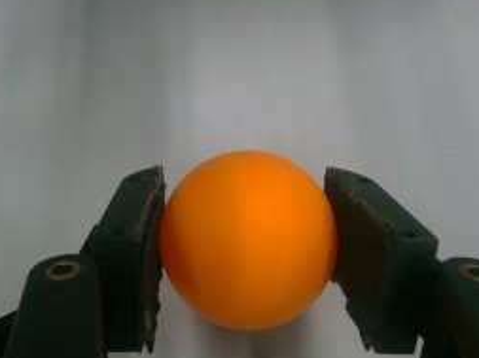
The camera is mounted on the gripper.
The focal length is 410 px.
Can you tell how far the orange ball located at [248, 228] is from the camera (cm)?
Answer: Around 7.4 centimetres.
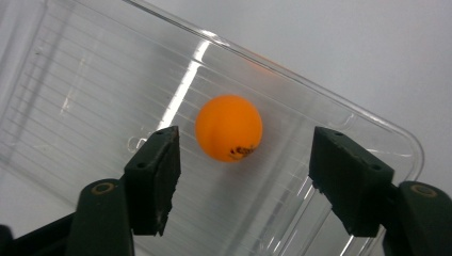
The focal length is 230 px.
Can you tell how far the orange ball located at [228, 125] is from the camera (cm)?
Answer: Around 12.7 centimetres.
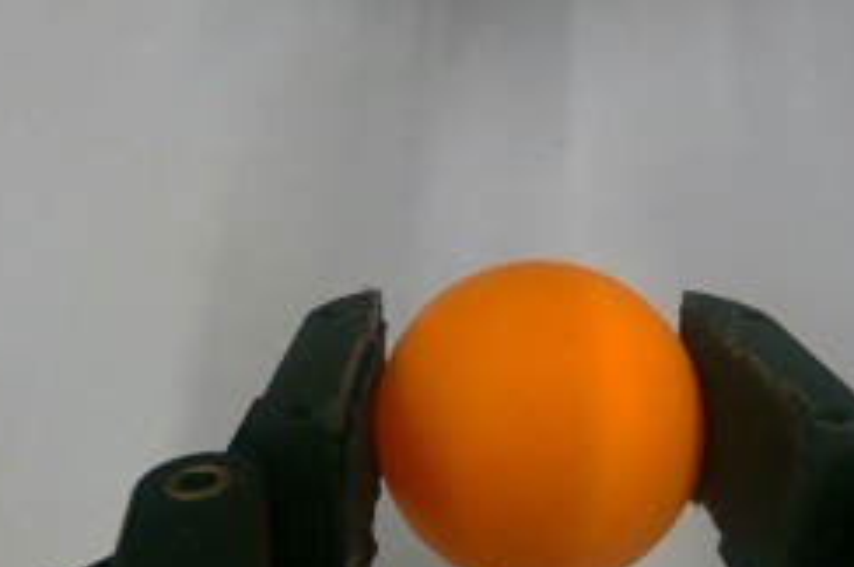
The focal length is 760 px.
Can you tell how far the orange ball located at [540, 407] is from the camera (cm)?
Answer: Around 8.0 centimetres.
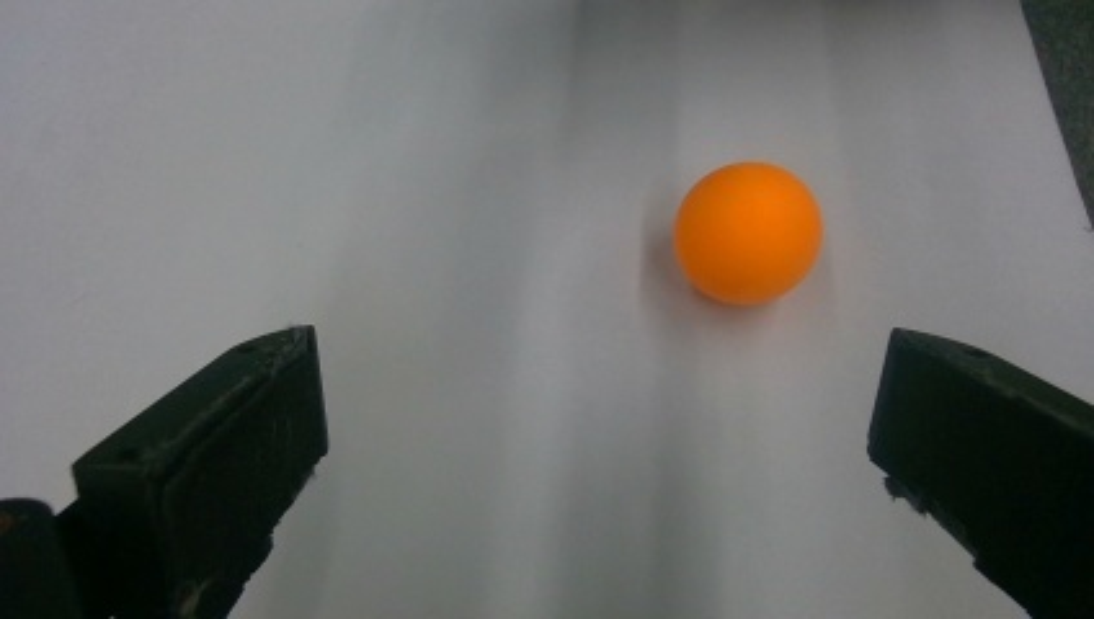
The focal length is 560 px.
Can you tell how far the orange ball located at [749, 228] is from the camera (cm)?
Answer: Around 14.4 centimetres.
